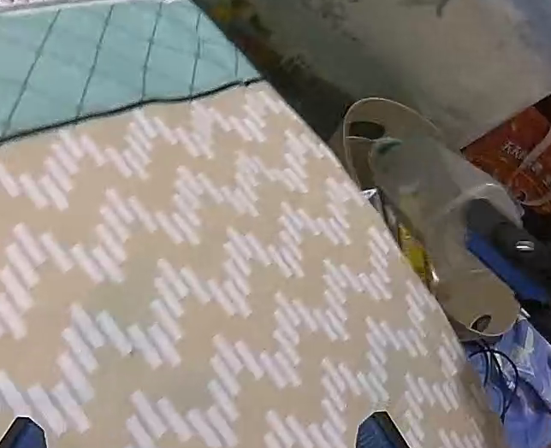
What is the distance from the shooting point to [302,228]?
25.6 cm

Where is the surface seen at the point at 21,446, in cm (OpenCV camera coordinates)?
(-5.4, 4.7, 9.6)

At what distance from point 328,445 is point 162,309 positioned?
85mm

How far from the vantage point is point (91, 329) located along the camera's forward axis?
0.527 feet

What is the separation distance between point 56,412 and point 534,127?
3.785 feet

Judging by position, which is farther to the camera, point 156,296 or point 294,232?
point 294,232

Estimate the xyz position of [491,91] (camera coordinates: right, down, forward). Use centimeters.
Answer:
(19.7, -12.3, 44.0)

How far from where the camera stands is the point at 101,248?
0.590 ft

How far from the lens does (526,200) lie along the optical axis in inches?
43.96

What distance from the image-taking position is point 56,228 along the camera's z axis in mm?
173

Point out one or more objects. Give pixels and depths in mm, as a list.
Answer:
- bed [14, 320]: 146 mm

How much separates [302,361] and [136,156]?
0.110m

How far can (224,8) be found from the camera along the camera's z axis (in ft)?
1.648

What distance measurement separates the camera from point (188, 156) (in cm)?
23.5

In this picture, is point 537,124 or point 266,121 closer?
point 266,121

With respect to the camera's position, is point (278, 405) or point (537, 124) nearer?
point (278, 405)

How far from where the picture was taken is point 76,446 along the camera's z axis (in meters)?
0.136

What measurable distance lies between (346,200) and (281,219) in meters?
0.051
